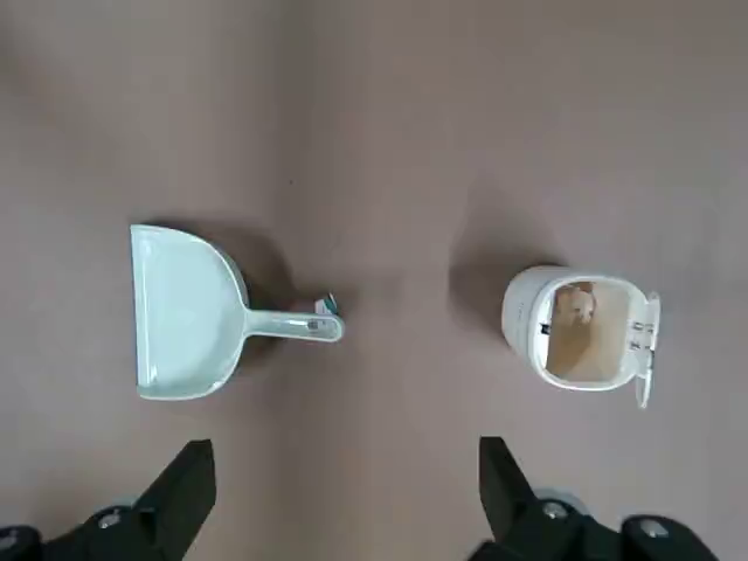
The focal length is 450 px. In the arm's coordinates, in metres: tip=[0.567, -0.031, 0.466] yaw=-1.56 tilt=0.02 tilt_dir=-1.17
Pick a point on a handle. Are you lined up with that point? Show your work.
Handle: pixel (320, 327)
Spot straight below the gripper: (365, 285)
Error right in the picture ≈ -0.056 m
Error up in the picture ≈ -0.046 m
Picture right, in the arm's axes = (cos(yaw), sin(yaw)) = (cos(-1.56), sin(-1.56)) = (0.011, -1.000)
Picture up, in the arm's axes = (-sin(yaw), cos(yaw)) = (1.000, 0.011)
Move = error right · picture right + error up · picture up = -0.056 · (0.011, -1.000) + (-0.046) · (1.000, 0.011) = (-0.047, 0.055) m
New position = tip + move = (0.567, -0.031) + (-0.047, 0.055) = (0.520, 0.024) m
Distance to move = √((-0.047)² + 0.055²) = 0.072 m
Lined up (within 0.02 m)? 0.072 ≥ 0.02, so no
